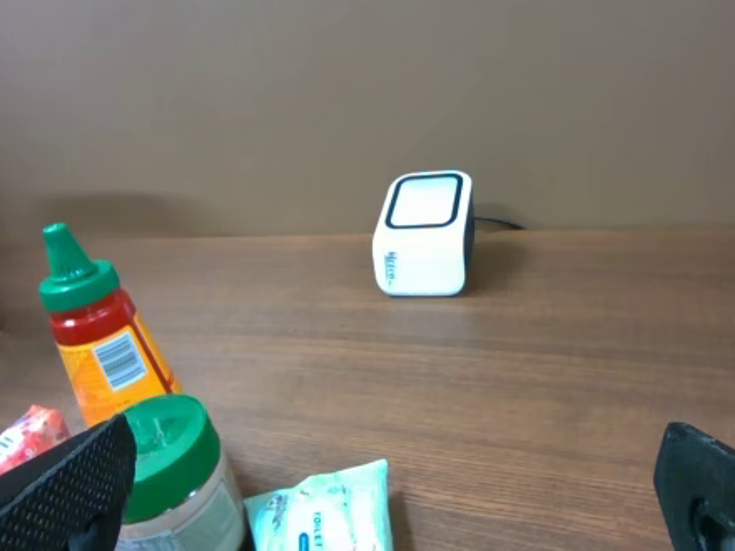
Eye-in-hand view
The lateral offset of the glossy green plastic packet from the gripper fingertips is thirty-five millimetres left.
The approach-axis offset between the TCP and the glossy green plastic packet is one hundred eighteen millimetres.
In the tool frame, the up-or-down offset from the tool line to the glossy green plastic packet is one hundred sixty-two millimetres down.
